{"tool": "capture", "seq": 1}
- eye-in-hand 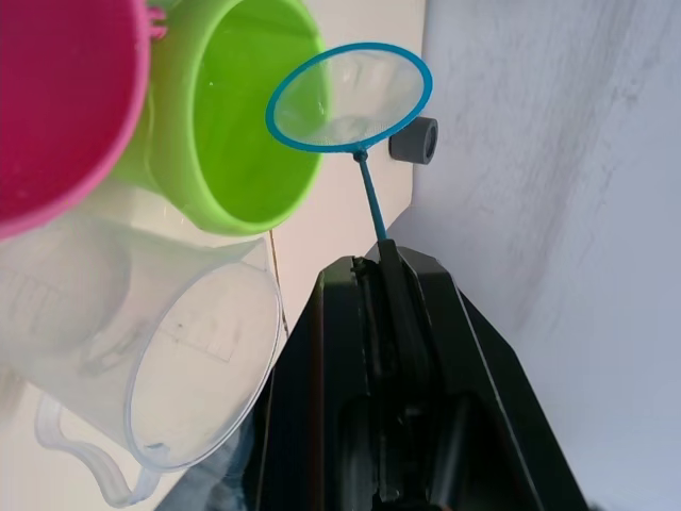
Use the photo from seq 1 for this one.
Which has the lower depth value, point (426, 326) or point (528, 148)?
Point (426, 326)
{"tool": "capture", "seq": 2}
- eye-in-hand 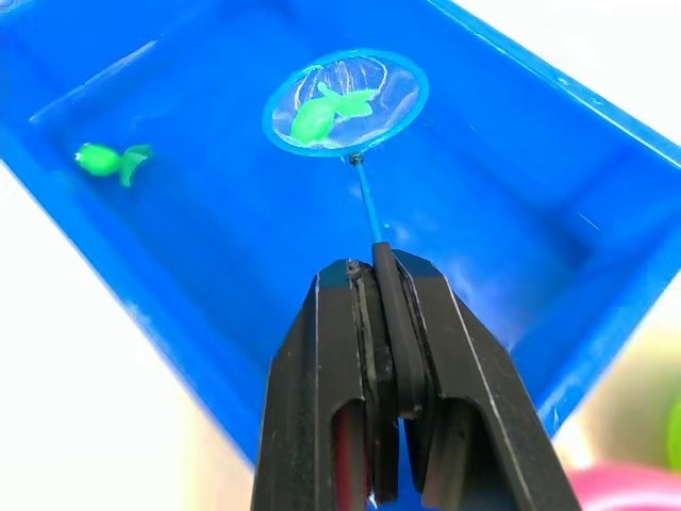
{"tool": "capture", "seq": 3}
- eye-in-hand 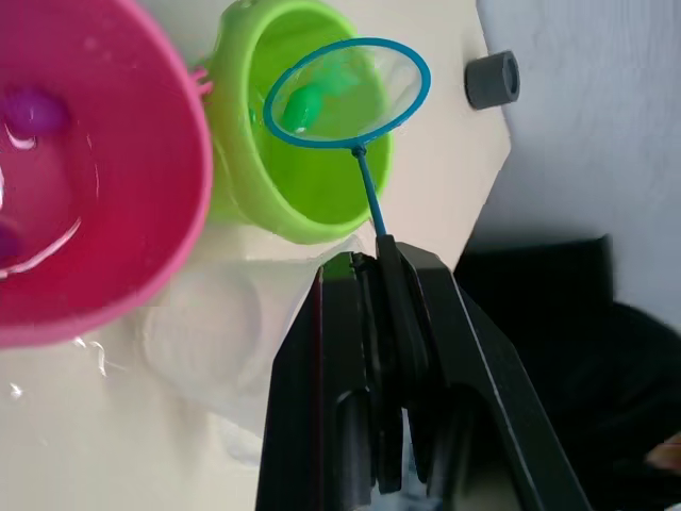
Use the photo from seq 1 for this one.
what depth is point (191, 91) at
About 15.5 cm
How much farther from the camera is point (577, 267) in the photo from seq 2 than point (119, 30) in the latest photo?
6.3 cm
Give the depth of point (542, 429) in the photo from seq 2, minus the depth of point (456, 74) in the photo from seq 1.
-54.0 cm
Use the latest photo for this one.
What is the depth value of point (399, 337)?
About 6.4 cm
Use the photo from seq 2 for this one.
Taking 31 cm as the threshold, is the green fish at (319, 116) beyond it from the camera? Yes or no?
No
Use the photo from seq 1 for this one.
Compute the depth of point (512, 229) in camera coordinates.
About 69.8 cm
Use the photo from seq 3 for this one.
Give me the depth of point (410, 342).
About 6.3 cm
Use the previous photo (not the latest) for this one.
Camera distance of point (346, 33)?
About 24.5 cm
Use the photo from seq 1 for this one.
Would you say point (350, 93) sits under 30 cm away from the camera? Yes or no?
Yes
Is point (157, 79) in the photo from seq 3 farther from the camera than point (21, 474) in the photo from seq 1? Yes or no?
No
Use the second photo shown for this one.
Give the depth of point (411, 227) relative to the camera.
About 21.1 cm
